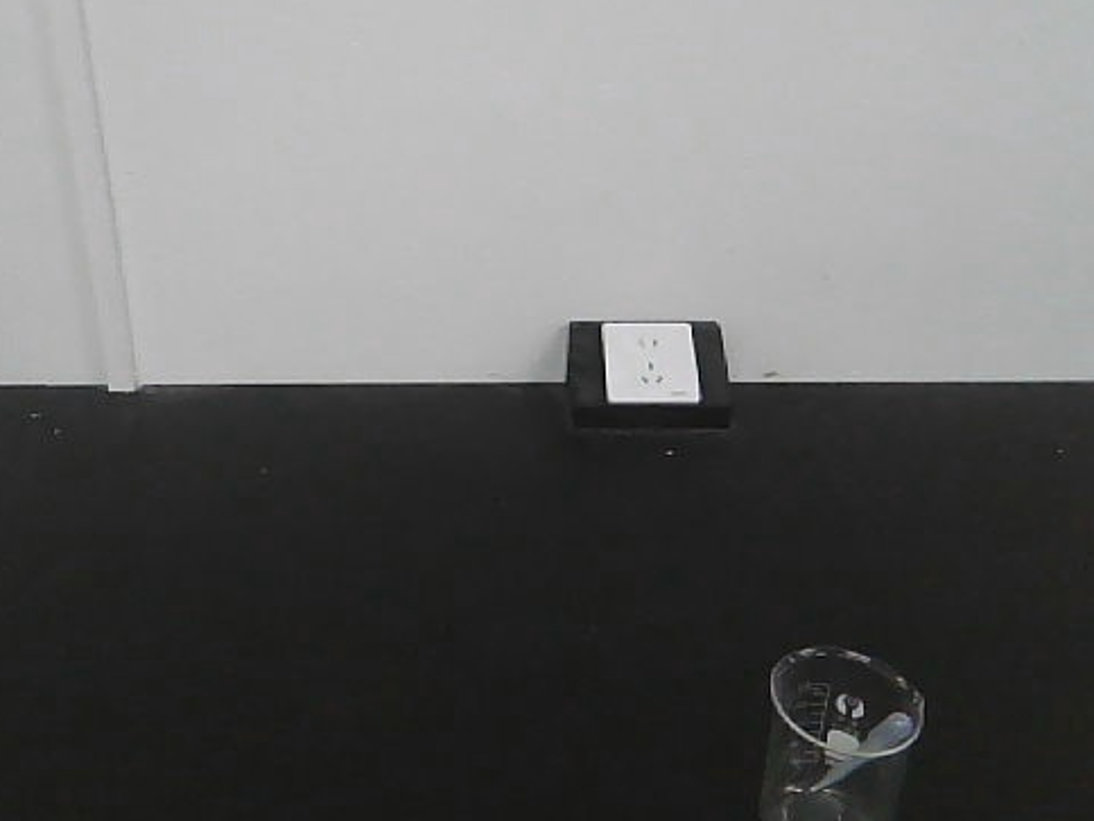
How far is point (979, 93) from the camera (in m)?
0.998
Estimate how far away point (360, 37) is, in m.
0.965
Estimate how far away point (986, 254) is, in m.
1.061
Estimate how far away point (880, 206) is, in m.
1.039
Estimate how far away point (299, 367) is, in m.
1.097
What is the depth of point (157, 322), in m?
1.071
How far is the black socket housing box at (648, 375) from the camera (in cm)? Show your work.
Physical size ≈ 10.8 cm
Edge pixels: (648, 320), (648, 430)
Size in pixels = 430 - 320 = 110 px
Focal length ≈ 1110 px
Depth = focal length * physical size / size in pixels = 1110 * 10.8 / 110 = 109.0 cm
